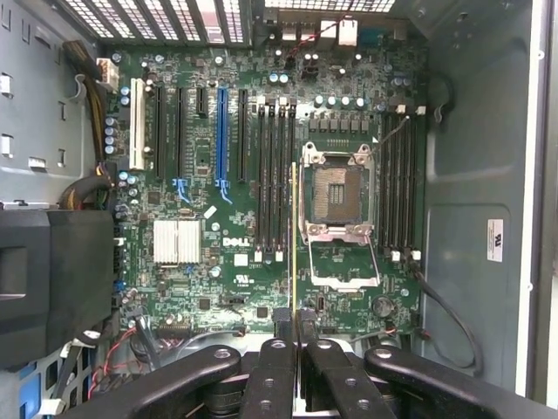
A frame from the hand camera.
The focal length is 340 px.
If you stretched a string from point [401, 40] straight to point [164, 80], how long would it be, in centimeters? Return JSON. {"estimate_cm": 24}
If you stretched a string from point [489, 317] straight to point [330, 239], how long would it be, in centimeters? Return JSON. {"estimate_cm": 15}
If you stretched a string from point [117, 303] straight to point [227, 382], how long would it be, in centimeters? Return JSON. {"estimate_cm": 28}
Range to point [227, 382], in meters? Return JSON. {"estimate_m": 0.10}
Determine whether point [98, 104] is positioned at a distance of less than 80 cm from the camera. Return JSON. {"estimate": true}
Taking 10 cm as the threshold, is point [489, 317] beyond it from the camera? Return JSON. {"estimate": true}
